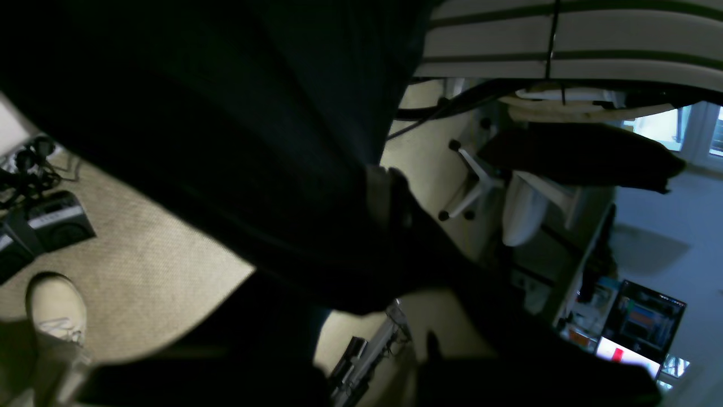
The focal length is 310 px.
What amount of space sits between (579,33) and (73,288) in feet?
3.45

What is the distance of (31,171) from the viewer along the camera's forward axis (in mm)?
638

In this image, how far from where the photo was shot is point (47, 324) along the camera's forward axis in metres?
0.69

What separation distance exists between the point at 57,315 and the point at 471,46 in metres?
1.00

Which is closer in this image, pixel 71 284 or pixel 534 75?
pixel 534 75

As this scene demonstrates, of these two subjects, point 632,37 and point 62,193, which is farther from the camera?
point 62,193

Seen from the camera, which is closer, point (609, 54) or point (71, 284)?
point (609, 54)

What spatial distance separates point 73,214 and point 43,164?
4.69 inches

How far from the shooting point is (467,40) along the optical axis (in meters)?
0.28

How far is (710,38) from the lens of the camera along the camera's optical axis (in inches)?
7.21

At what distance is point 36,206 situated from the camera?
2.135ft

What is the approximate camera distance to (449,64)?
30.6cm

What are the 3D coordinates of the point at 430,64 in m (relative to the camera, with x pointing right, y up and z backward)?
(0.065, 0.149, -0.320)

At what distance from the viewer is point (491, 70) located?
28.2cm

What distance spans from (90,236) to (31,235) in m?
0.10

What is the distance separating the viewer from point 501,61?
10.67 inches

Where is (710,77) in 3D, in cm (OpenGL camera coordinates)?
(22.4, 8.5, -19.5)

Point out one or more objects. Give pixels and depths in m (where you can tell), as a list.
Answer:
- white swivel chair (508, 197)
- beige shoe (56, 311): 0.696 m
- lit monitor (639, 328)
- t-shirt (226, 112)
